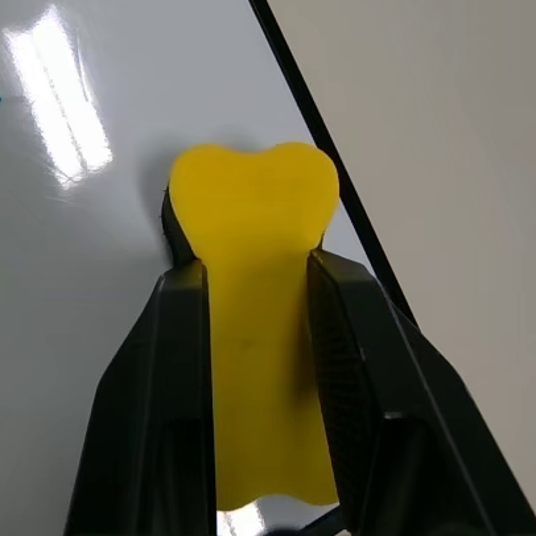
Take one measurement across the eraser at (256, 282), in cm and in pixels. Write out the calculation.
Physical span: about 6.3 cm
Endpoints: (253, 152), (263, 495)
Apparent span = sqrt((263 - 253)^2 + (495 - 152)^2) = 343 px
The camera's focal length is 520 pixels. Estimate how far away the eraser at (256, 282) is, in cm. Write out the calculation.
Depth = focal length * physical span / apparent span = 520 * 6.3 / 343 = 9.6 cm
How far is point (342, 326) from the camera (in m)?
0.074
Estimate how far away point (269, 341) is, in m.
0.095
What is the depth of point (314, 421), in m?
0.092
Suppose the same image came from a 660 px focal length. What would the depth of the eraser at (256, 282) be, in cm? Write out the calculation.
Depth = focal length * physical span / apparent span = 660 * 6.3 / 343 = 12.1 cm
